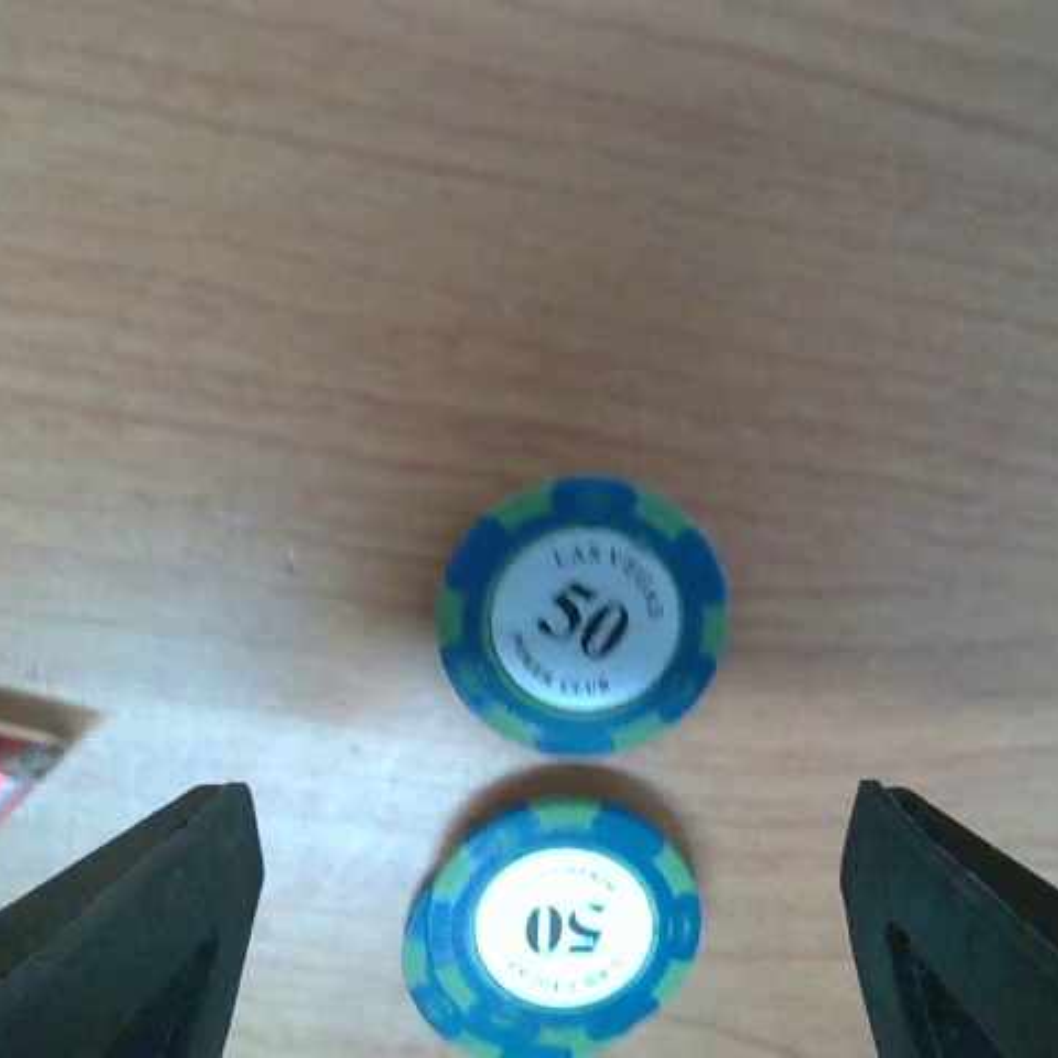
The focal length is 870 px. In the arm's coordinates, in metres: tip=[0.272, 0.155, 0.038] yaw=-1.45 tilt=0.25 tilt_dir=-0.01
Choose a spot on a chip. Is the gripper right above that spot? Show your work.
Chip: pixel (580, 607)
Spot straight below the gripper: (545, 732)
Gap right in the picture ≈ 0.005 m
Gap up in the picture ≈ 0.019 m
Picture right, in the arm's axes = (cos(yaw), sin(yaw)) = (cos(-1.45), sin(-1.45)) = (0.121, -0.993)
Picture up, in the arm's axes = (-sin(yaw), cos(yaw)) = (0.993, 0.121)
Move = gap right × picture right + gap up × picture up = 0.005 × (0.121, -0.993) + 0.019 × (0.993, 0.121) = (0.019, -0.003) m
New position = tip + move = (0.272, 0.155) + (0.019, -0.003) = (0.291, 0.152) m
Distance to move = √(0.019² + (-0.003)²) = 0.019 m
Lined up (within 0.02 m)? 0.019 < 0.02, so yes
